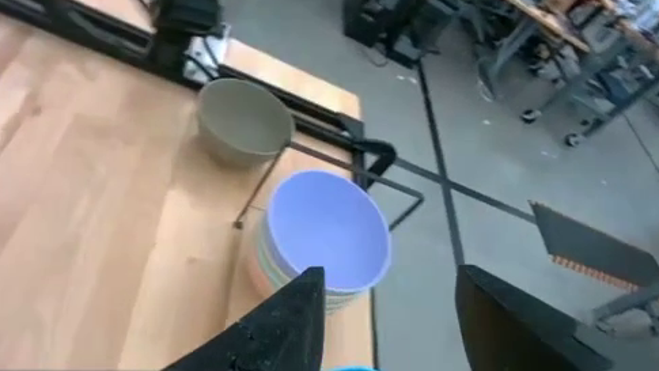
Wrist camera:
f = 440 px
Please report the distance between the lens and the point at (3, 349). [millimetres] Close to 423 millimetres.
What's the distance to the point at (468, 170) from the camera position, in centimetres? I'd say 277.0 centimetres.
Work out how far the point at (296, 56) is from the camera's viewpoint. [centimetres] It's about 261.0 centimetres away.
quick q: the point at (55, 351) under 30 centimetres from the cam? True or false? False.
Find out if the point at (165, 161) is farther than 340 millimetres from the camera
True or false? True.
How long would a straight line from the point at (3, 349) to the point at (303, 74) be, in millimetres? roughly 691 millimetres
